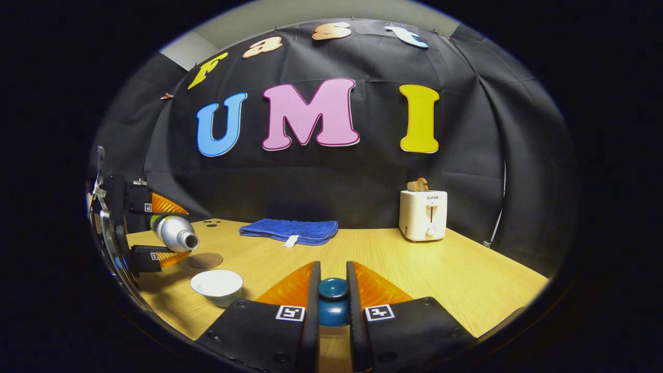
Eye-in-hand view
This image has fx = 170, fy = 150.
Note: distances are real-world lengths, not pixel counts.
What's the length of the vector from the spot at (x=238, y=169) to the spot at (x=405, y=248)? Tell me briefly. Looks like 72.5cm.
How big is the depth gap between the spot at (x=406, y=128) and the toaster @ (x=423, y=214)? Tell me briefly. Around 12.0cm deeper.
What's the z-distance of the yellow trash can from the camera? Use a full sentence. I can't tell, because I don't see any yellow trash can.
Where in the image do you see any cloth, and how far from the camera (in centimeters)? (x=288, y=229), 57.8cm
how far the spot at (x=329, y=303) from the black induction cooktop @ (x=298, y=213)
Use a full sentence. I can't tell, because I don't see any black induction cooktop.
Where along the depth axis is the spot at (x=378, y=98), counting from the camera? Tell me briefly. Approximately 51.2cm.
